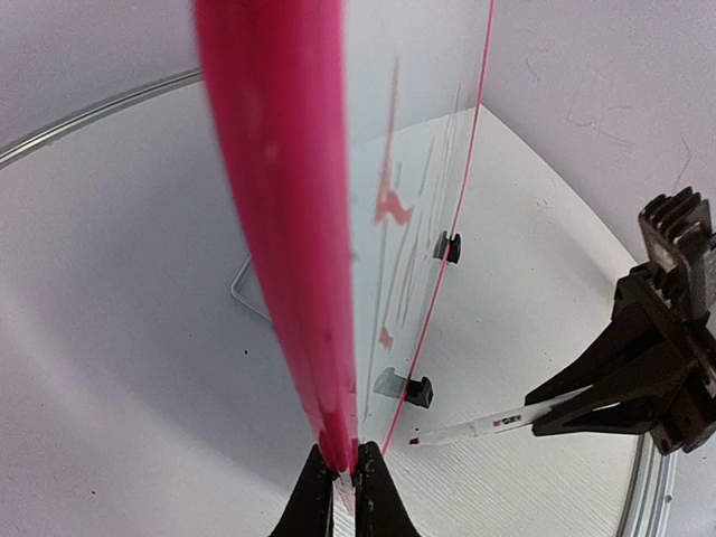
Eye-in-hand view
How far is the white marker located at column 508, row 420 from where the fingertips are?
Approximately 115 millimetres
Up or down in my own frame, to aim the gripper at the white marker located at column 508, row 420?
Down
